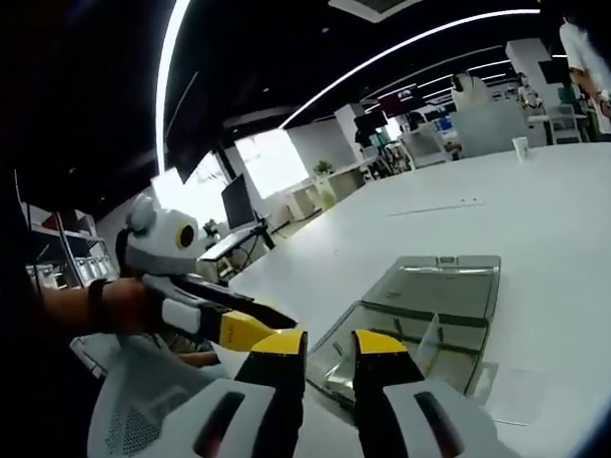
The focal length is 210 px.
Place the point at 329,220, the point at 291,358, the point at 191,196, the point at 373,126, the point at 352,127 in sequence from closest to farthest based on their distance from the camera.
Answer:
the point at 291,358 → the point at 329,220 → the point at 373,126 → the point at 191,196 → the point at 352,127

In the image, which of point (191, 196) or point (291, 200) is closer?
point (191, 196)

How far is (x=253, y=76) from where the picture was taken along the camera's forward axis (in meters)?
2.72

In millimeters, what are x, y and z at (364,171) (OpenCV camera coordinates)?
(1252, -1247, 4330)

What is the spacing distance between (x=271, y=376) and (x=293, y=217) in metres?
5.08

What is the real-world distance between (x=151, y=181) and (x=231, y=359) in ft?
14.97

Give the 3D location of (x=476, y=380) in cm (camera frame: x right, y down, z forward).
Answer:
(11.9, 10.8, 8.2)

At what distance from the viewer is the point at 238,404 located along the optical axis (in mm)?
47

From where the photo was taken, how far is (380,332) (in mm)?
232

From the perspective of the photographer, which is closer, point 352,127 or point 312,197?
point 312,197

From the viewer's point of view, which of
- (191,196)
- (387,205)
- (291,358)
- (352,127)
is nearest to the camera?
(291,358)

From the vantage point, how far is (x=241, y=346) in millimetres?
126

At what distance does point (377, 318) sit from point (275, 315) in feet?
0.41

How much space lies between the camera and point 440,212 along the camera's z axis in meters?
0.44

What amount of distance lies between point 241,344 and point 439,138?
2261 millimetres

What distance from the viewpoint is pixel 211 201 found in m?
4.06

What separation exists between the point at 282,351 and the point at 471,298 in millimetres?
214

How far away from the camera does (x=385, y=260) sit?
38.8 cm

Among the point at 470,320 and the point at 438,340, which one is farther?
the point at 438,340

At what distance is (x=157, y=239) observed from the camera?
0.527 ft

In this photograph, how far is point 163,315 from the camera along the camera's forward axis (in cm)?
12.5

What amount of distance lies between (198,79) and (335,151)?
5509 mm

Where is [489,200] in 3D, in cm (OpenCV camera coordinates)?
(43.3, -7.3, 35.7)
